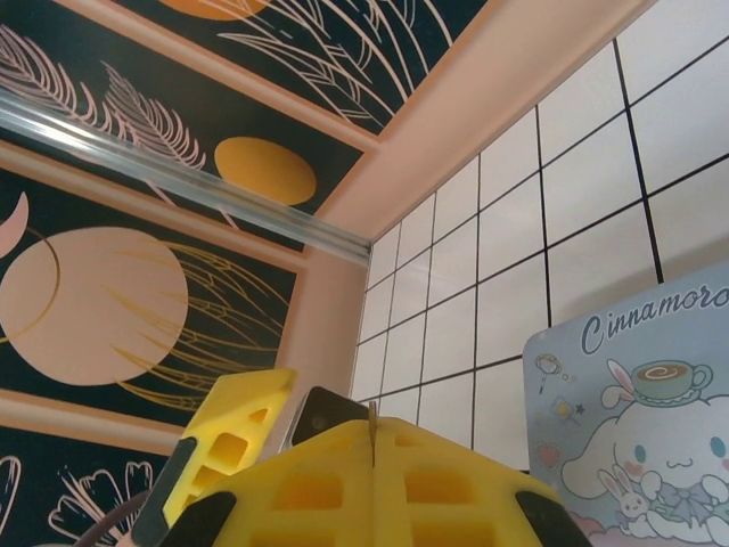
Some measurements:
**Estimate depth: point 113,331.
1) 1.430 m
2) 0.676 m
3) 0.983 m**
2)

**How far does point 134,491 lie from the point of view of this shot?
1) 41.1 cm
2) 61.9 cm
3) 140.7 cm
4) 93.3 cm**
2)

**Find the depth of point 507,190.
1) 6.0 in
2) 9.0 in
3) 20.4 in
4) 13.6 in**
3)

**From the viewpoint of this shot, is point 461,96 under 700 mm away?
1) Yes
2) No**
1)

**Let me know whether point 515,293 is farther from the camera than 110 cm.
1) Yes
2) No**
2)

